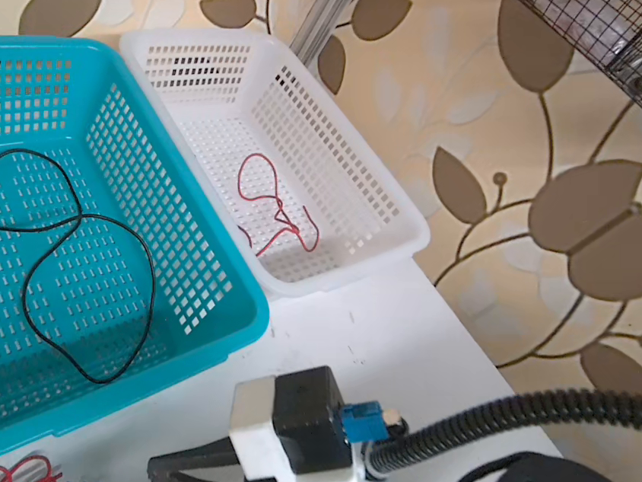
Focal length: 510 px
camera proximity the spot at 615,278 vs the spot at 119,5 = spot at 119,5
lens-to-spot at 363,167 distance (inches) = 25.9
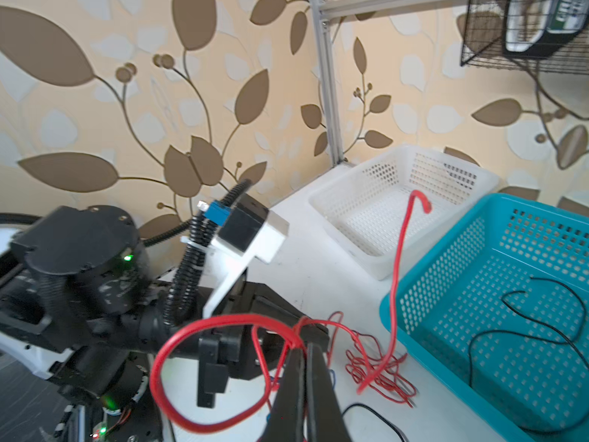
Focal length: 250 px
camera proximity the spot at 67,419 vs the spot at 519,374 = spot at 519,374
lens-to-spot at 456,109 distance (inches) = 20.6
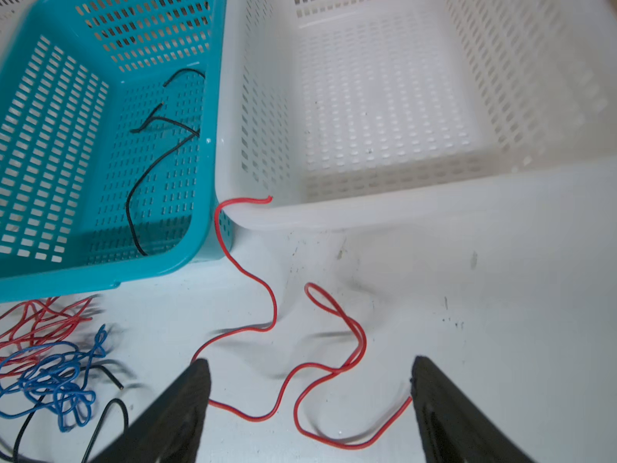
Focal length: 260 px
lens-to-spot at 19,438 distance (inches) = 10.0
